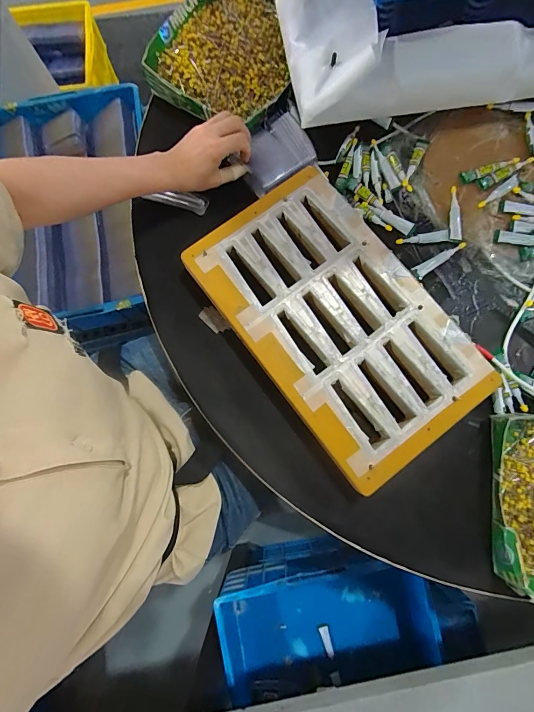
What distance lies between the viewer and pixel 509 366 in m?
0.453

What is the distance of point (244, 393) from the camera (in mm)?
457

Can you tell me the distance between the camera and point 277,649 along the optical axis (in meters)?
0.674

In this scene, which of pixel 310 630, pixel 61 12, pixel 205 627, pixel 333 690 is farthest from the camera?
pixel 61 12

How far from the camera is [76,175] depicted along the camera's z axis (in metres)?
0.396

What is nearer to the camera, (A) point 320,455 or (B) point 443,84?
(A) point 320,455

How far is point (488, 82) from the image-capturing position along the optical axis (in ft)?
1.627

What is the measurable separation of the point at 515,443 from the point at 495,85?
20.34 inches

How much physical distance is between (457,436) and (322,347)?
21.8cm

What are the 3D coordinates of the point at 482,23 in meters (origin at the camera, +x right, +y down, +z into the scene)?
(0.281, -0.433, 0.440)

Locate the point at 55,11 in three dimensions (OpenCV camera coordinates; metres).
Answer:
(-0.822, -1.337, 1.313)

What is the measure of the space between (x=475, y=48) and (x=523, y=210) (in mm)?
229

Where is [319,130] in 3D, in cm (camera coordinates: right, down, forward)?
(7.7, -33.5, 50.2)

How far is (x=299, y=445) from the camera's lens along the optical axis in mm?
446

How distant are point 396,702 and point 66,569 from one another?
43.8 centimetres

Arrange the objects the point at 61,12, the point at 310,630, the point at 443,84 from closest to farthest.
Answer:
the point at 443,84 < the point at 310,630 < the point at 61,12

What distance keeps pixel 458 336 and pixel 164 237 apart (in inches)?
17.10

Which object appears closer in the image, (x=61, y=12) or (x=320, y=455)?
(x=320, y=455)

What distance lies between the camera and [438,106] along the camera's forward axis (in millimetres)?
497

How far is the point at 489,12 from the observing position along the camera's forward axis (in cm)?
43.3

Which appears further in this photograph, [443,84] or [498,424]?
[443,84]

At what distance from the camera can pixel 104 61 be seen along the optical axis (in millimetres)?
1378

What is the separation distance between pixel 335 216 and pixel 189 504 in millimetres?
420
